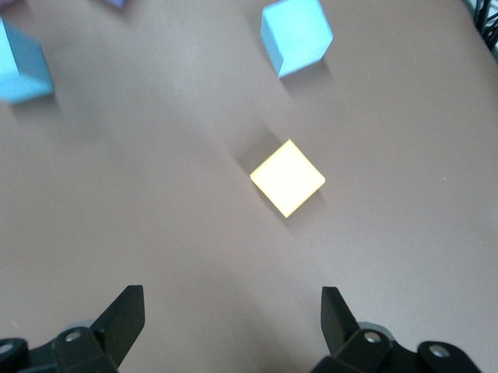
the light blue block located at (296, 33) left-right offset from the fingertips - 6.0 centimeters to the right
in-plane offset from the gripper axis to the yellow cube - 5.1 centimeters to the right, 6.0 centimeters up
vertical fingertip jog to the light blue block located at (296, 33) in wrist frame - 22.0 centimeters up
gripper approach distance the yellow cube - 17.6 centimeters
the light blue block located at (296, 33) along-axis offset from the gripper tips - 18.6 centimeters
